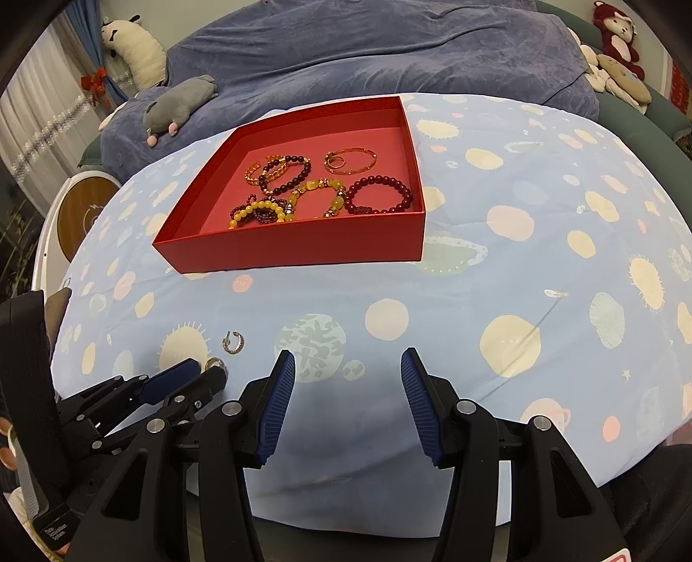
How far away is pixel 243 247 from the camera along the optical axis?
201mm

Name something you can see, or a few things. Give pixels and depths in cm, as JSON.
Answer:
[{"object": "cloth", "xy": [476, 303], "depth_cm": 17.2}]

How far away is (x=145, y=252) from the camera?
0.291m

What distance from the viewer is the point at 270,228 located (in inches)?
7.08

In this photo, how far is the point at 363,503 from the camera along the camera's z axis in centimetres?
11.9

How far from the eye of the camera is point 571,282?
161 millimetres

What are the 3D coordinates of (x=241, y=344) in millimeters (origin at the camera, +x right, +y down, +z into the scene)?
(-81, 41, 191)

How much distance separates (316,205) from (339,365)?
6.33 inches

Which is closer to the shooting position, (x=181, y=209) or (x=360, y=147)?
(x=181, y=209)

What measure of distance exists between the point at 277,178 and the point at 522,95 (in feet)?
3.110

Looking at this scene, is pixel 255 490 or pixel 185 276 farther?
pixel 185 276

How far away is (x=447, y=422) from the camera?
0.073 metres

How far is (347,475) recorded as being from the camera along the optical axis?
0.130m

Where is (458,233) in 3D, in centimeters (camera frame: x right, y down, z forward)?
(9.2, -4.8, 20.6)

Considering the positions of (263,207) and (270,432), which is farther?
(263,207)

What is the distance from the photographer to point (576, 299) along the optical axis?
6.00 inches

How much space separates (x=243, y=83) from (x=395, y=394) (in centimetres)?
148.4

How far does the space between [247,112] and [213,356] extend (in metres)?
0.943
